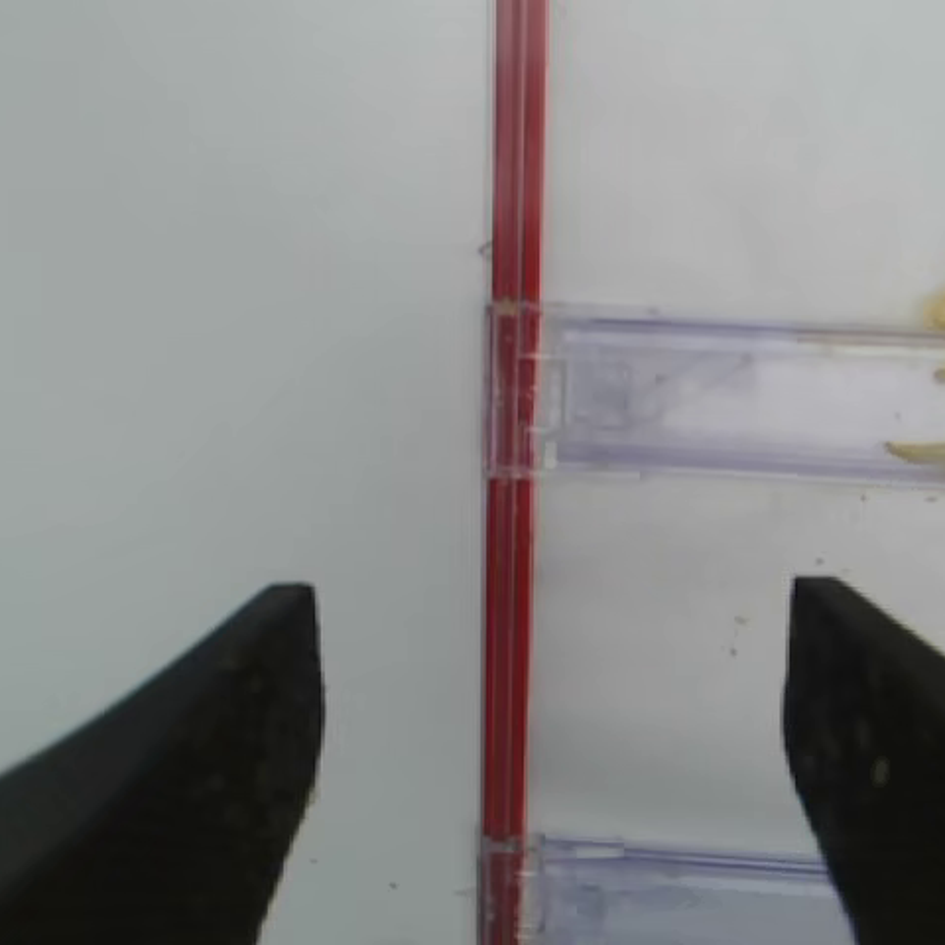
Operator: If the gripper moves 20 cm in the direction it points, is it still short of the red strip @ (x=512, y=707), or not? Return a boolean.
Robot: false
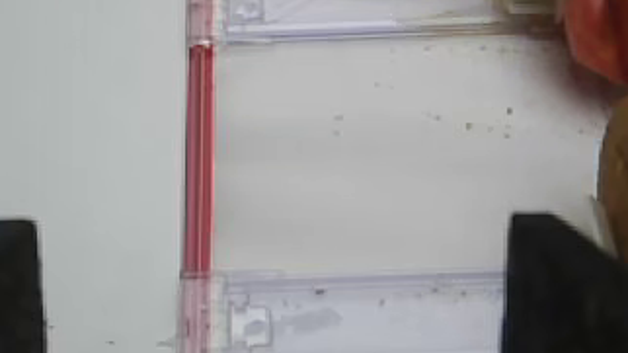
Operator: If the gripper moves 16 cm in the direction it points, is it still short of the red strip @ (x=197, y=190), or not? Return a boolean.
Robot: true
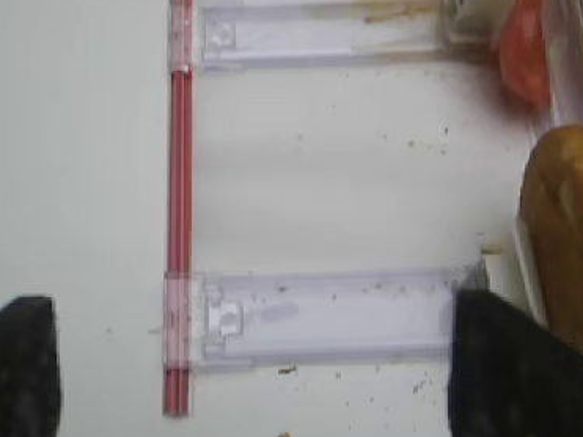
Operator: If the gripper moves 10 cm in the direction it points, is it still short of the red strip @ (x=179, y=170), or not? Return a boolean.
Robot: true
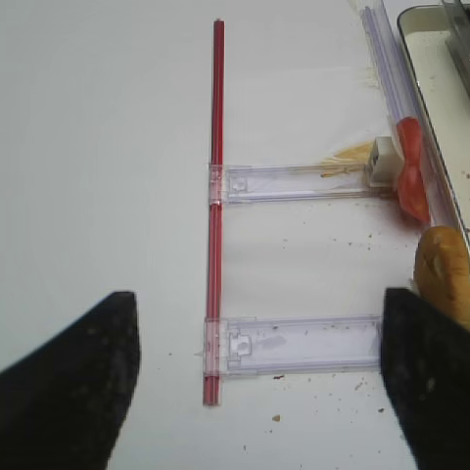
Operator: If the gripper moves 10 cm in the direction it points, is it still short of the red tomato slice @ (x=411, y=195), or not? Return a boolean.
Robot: true
